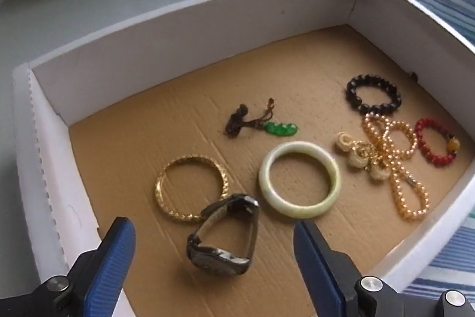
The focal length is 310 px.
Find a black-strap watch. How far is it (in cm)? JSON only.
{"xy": [213, 260], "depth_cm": 20.9}
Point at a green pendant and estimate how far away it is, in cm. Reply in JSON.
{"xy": [277, 128], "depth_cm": 30.5}
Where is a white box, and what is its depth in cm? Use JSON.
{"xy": [104, 68], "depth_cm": 28.9}
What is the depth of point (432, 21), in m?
0.292
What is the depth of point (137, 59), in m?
0.305
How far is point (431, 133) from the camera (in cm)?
30.3
